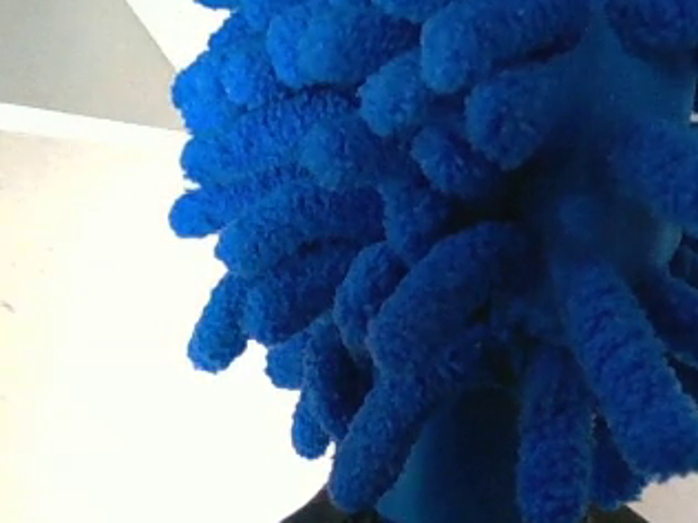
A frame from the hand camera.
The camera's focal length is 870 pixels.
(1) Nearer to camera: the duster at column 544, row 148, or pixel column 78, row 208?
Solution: The duster at column 544, row 148
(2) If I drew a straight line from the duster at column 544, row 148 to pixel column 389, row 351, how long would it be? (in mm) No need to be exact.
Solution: 25 mm
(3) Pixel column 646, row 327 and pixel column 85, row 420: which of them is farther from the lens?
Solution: Pixel column 85, row 420
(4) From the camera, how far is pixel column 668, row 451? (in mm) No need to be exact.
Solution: 72 mm
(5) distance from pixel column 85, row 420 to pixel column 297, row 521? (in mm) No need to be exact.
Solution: 391 mm
